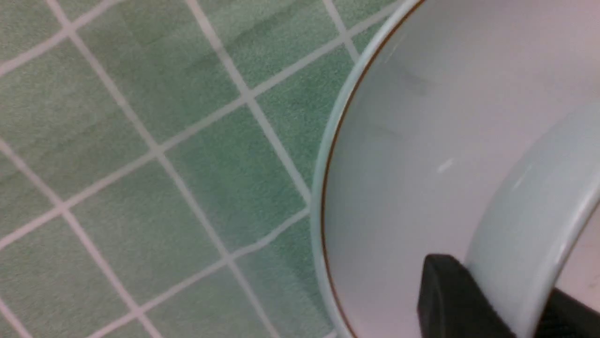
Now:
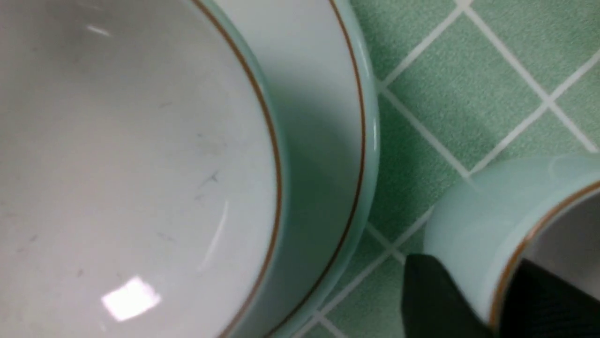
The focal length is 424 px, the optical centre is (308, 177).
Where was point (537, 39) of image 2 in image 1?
out of view
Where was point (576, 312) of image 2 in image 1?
on the gripper
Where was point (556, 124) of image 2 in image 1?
out of view
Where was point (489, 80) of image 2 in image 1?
out of view
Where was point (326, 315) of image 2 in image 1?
out of view
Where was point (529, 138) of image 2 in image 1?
out of view
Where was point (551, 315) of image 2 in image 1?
on the gripper
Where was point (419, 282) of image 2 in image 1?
on the gripper
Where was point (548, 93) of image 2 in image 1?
out of view
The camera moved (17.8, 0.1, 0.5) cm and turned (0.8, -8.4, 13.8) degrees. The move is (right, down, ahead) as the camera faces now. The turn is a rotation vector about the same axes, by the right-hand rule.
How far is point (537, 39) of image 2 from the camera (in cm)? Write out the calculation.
Same point in image 1: out of view, so can't triangulate
Depth ≈ 14.2 cm
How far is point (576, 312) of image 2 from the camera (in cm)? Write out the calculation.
Same point in image 1: it moves with the camera, so can't triangulate
Depth ≈ 8.4 cm
